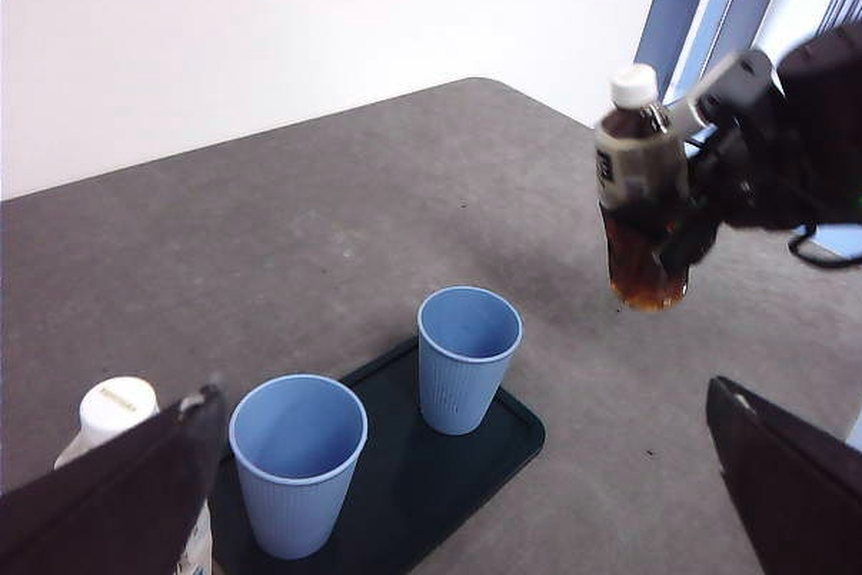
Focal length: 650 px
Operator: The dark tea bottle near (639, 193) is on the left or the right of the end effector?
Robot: Right
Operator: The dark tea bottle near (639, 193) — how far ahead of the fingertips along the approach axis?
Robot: Approx. 37cm
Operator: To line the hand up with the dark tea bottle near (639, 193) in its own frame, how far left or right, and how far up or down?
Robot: Right: 13cm, down: 6cm
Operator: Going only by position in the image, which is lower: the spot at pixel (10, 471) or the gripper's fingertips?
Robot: The spot at pixel (10, 471)
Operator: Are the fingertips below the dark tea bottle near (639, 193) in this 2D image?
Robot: Yes
